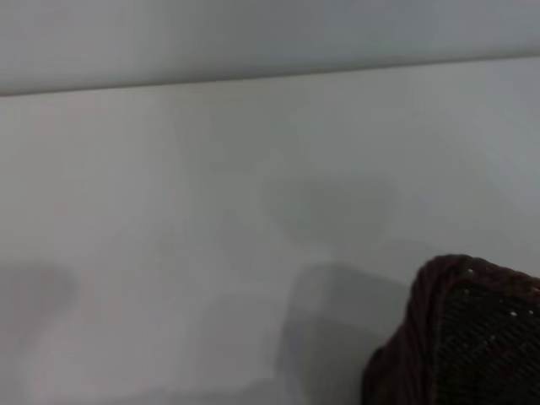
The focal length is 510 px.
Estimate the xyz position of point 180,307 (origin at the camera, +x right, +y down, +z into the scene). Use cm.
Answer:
(-5.4, 6.7, 33.6)

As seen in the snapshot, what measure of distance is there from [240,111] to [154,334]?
201mm

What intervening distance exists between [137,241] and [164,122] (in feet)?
0.37

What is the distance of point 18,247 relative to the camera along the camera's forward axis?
1.154 ft

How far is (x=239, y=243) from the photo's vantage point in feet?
1.22

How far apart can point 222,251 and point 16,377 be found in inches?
5.76

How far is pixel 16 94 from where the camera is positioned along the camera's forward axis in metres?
0.43

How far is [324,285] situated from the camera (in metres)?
0.37

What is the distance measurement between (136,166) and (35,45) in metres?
0.12

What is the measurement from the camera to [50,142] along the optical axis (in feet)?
1.32

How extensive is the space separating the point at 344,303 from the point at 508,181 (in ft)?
0.67

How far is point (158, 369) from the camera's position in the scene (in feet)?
1.03

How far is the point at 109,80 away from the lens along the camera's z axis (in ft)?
1.42

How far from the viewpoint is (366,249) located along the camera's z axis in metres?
0.39

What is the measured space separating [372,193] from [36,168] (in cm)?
26.3

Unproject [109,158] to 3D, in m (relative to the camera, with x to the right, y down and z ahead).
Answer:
(-0.119, -0.036, 0.395)

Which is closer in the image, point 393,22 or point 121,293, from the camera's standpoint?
point 121,293

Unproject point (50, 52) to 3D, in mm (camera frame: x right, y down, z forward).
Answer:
(-164, -117, 397)

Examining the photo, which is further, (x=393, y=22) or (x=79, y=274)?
(x=393, y=22)

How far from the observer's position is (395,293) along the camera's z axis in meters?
0.37

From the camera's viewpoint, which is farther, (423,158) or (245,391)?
(423,158)
